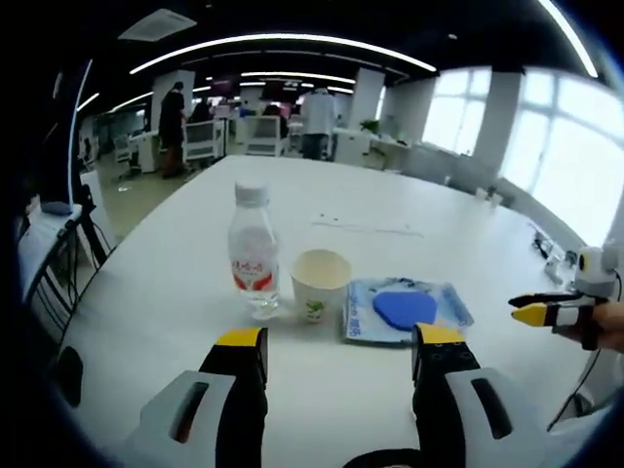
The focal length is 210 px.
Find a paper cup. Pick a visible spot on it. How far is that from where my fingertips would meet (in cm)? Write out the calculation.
Where the fingertips would meet: pixel (328, 320), depth ≈ 12.4 cm
Paper cup: pixel (322, 272), depth ≈ 24.5 cm
Forward = object depth - fingertip depth = 24.5 - 12.4 = 12.1 cm
Right of the fingertips ≈ -0.9 cm
Down from the fingertips ≈ -1.2 cm
Total distance = √(forward² + right² + down²) = √(12.1² + (-0.9)² + (-1.2)²) = 12.2 cm
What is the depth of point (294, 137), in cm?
277.2
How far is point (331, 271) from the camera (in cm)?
24.6
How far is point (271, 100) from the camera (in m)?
2.62
